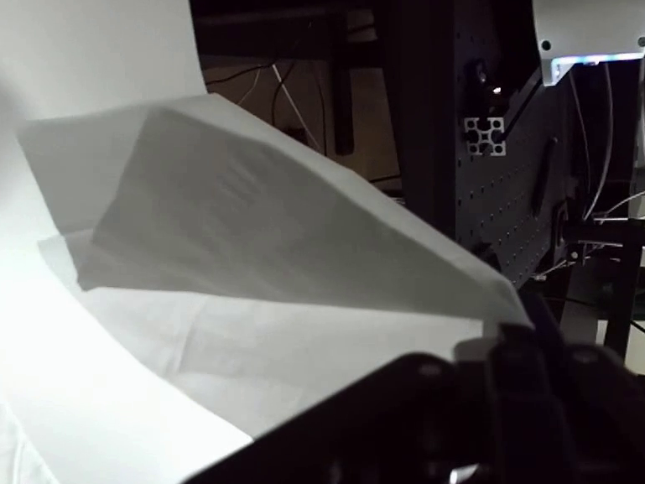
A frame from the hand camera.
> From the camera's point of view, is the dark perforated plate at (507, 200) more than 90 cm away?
no
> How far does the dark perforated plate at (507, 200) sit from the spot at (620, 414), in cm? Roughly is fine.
around 51 cm
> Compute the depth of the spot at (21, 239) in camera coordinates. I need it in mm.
around 314 mm
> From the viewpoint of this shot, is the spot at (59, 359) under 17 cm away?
no
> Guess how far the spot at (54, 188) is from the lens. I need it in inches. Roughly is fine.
around 13 in
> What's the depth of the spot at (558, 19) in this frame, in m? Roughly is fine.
around 0.50 m
